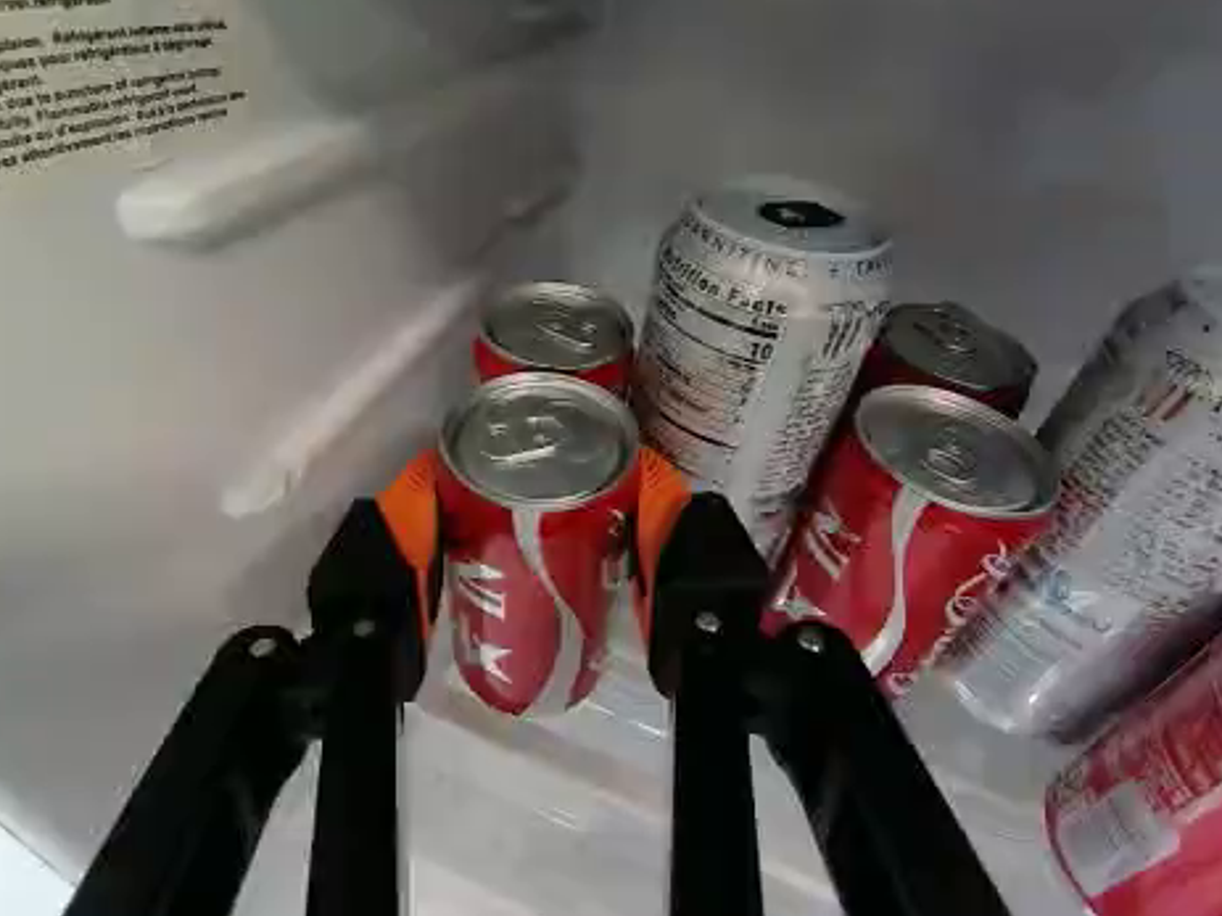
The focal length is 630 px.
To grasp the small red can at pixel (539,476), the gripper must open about 4.2 cm.
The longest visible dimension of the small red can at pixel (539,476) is 9.2 cm.
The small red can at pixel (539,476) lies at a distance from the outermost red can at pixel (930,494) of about 10.8 cm.
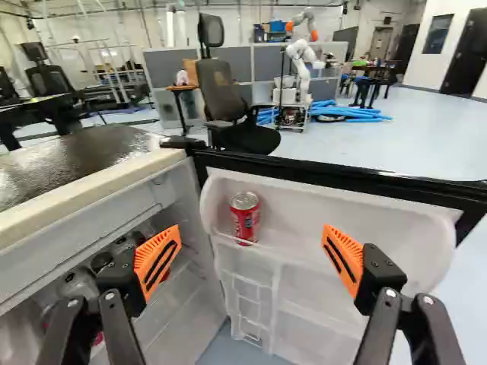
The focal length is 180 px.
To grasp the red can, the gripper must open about 5.0 cm.
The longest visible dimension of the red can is 9.3 cm.
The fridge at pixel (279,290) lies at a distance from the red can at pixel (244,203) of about 23.7 cm.
